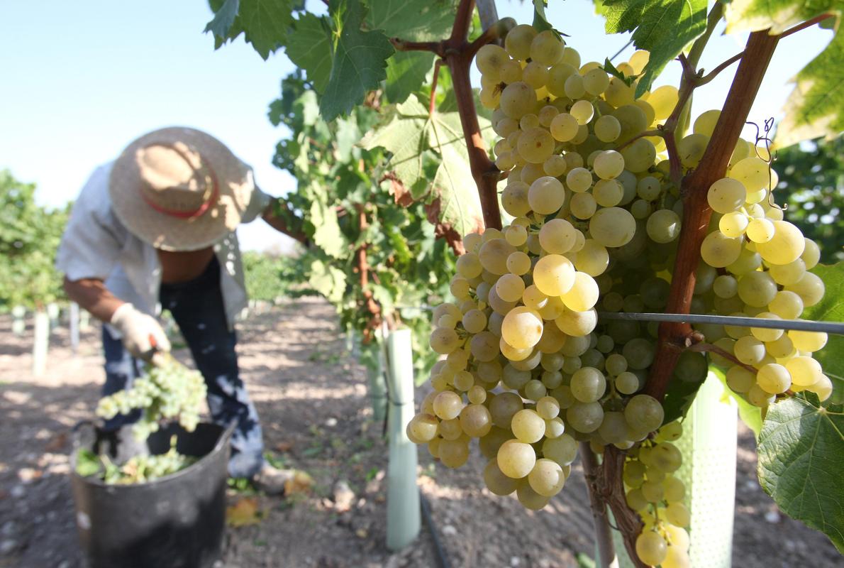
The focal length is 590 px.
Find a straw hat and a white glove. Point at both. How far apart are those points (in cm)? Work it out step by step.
Straw hat: at (180, 189), depth ≈ 136.7 cm
White glove: at (139, 331), depth ≈ 142.0 cm
Difference in the image plane ≈ 35.6 cm
Depth difference = 142.0 − 136.7 = 5.3 cm
Distance = √(difference in the image plane² + depth difference²) = √(35.6² + 5.3²) = 36.0 cm
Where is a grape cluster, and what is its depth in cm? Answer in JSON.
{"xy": [759, 285], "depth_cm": 45.2}
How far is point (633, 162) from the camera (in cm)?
47.0
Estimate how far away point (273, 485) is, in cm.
176.3
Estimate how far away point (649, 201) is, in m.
0.470
